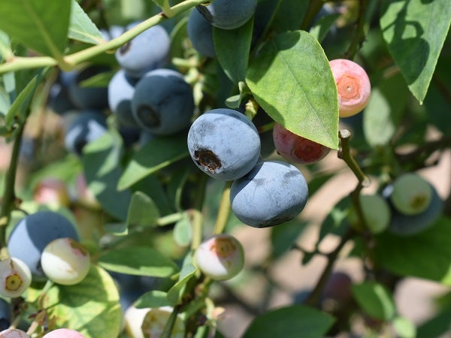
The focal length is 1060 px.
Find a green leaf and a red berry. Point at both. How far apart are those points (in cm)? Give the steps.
Green leaf: pixel (297, 86), depth ≈ 22.3 cm
Red berry: pixel (297, 146), depth ≈ 22.9 cm
Offset across the image ≈ 1.3 cm
Depth offset = 22.9 - 22.3 = 0.6 cm
Distance = √(offset across the image² + depth offset²) = √(1.3² + 0.6²) = 1.4 cm
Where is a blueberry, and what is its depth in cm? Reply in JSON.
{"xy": [269, 194], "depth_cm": 21.8}
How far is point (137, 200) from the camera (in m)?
0.268
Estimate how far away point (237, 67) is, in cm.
23.6
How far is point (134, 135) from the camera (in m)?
0.323
